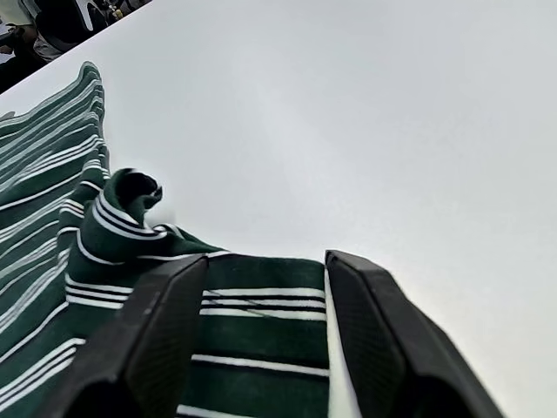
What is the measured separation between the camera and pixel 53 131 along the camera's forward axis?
0.236m

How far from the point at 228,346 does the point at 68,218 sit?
0.130 meters

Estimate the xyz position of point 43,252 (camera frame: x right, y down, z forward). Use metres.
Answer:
(-0.136, 0.013, 0.154)

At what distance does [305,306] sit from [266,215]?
0.050 meters

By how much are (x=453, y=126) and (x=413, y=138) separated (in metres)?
0.019

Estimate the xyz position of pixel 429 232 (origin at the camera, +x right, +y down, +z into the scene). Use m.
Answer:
(0.061, 0.001, 0.105)

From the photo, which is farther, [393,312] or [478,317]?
[478,317]

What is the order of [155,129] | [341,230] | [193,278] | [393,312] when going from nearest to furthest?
[393,312], [193,278], [341,230], [155,129]

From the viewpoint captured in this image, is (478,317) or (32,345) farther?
(32,345)

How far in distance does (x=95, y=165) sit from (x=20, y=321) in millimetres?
108

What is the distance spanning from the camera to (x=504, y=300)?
3.44 inches

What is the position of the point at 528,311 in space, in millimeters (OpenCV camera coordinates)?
(81, 26, 84)

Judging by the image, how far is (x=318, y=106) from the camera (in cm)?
16.3

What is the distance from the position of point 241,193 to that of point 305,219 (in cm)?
4.1

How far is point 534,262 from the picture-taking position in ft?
0.297

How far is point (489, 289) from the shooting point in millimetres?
90

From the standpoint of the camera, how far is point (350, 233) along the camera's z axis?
112 millimetres

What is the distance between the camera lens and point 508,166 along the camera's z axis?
0.365 ft

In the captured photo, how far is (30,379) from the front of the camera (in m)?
0.113

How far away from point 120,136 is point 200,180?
0.107 meters

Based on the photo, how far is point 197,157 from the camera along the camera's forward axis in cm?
17.0

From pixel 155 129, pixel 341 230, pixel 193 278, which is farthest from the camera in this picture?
pixel 155 129

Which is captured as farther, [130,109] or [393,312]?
[130,109]
